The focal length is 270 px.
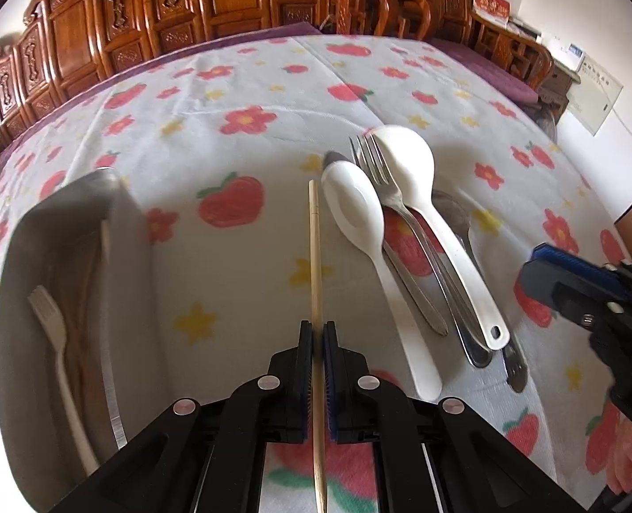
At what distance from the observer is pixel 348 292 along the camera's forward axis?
155 millimetres

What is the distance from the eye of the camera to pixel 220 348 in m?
0.136

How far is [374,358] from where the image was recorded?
0.449 ft

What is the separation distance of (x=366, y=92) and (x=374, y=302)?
0.256 m

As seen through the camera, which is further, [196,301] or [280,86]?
[280,86]

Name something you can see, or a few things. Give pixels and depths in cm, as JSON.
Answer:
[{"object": "spoons", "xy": [413, 164], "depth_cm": 18.4}, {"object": "chopstick", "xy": [315, 245], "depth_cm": 15.0}]

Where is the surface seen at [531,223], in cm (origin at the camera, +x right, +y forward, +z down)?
(19.8, 19.1, -3.1)

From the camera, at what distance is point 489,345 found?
0.133 metres

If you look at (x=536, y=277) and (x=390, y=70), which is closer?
(x=536, y=277)

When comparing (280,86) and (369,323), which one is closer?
(369,323)

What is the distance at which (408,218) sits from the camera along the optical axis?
171 millimetres

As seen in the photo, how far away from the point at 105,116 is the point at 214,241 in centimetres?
32.9

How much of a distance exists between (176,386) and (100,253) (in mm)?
120

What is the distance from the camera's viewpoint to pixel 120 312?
0.328 feet

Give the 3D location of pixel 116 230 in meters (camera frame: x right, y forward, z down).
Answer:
(-0.104, 0.114, -0.014)

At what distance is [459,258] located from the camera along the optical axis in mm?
143

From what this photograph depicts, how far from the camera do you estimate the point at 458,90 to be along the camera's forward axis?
1.041ft

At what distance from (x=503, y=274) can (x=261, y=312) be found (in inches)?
6.69
